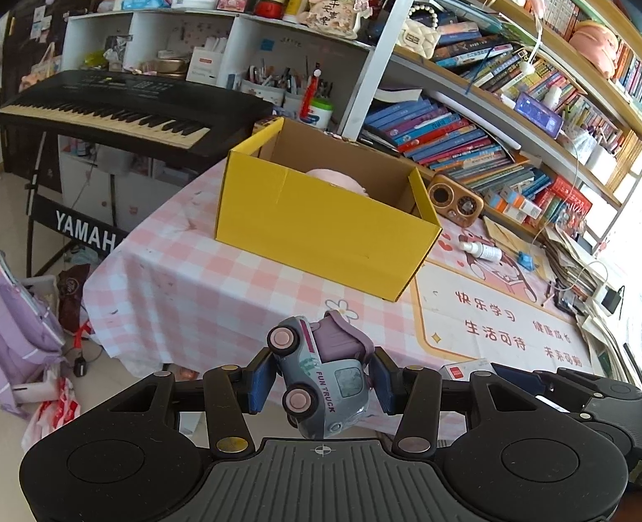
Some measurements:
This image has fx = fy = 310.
Question: which is deeper the black keyboard seen at x=103, y=112 or the grey-and-purple toy truck seen at x=324, y=379
A: the black keyboard
B: the grey-and-purple toy truck
Answer: A

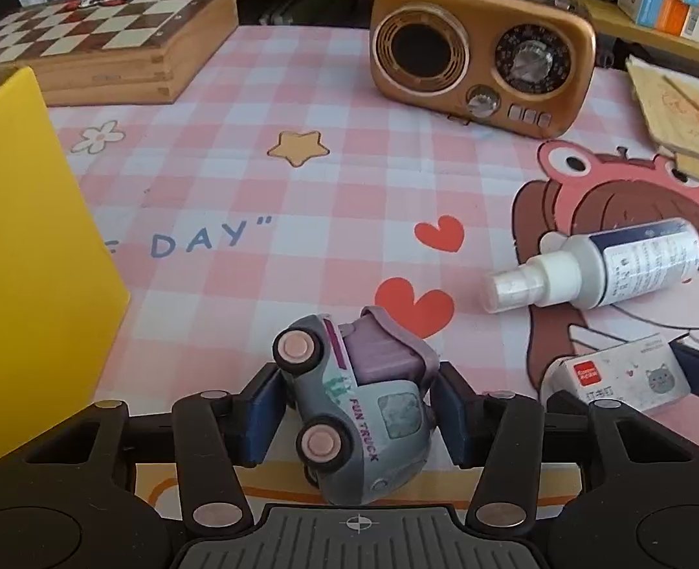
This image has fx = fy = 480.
Question: which is deeper the wooden chess box seen at x=101, y=36 or pixel x=208, y=485
A: the wooden chess box seen at x=101, y=36
B: pixel x=208, y=485
Answer: A

